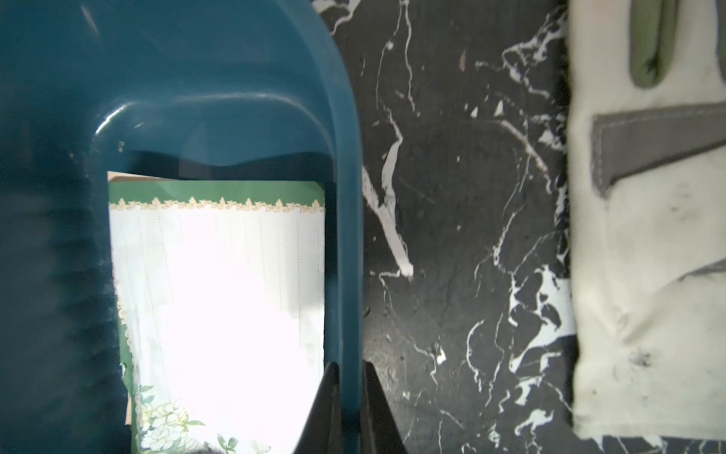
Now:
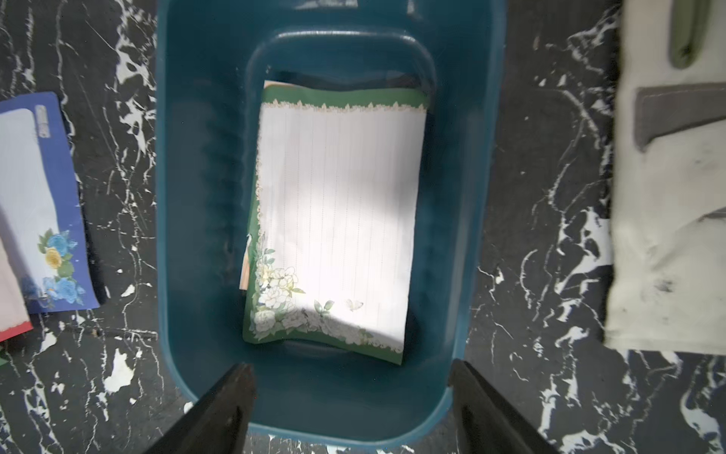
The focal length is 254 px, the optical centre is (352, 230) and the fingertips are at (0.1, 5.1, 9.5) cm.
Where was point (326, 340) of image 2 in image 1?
out of view
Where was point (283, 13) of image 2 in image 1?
[115, 73]
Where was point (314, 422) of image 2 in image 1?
out of view
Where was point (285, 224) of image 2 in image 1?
[161, 351]
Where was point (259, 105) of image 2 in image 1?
[107, 203]
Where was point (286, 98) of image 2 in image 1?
[135, 197]
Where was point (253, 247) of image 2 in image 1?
[130, 378]
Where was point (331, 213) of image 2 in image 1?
[216, 332]
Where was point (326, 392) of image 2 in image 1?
out of view
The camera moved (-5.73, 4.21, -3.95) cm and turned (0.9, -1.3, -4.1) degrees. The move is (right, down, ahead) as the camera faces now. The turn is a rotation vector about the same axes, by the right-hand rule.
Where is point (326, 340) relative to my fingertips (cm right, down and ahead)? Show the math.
Same point in image 1: out of view, so can't triangulate
Estimated depth ≈ 19.1 cm
Right of the camera ≈ -1.9 cm
Down from the camera ≈ 7.7 cm
From the fingertips = (right, down, depth) − fingertips = (-1.9, 7.7, 19.1) − (0.1, 5.1, 9.5) = (-2.0, 2.6, 9.6) cm
If I closed now, would that point be between the fingertips? no
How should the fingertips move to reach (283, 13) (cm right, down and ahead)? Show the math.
Same point in image 1: (115, 73)
Lens distortion: small
With the camera's turn undone = (115, 73) rotated by (-0.9, 1.3, 4.1) degrees = (139, 66)
Disparity in x = 139 − 283 = -144 px
Pixels from centre = 139 − 352 = -213 px
Depth = (focal length × move right − pixels from centre × move ahead) ÷ disparity = (254 × (-5.73) − (-213) × (-3.95)) ÷ (-144) = (-1455.42 − 841.35) ÷ (-144) = -2296.77 ÷ (-144) = 15.9 cm
Right of the camera ≈ -4.4 cm
Down from the camera ≈ -12.6 cm
From the fingertips = (right, down, depth) − fingertips = (-4.4, -12.6, 15.9) − (0.1, 5.1, 9.5) = (-4.5, -17.7, 6.4) cm
If I closed now, would that point be between the fingertips? no
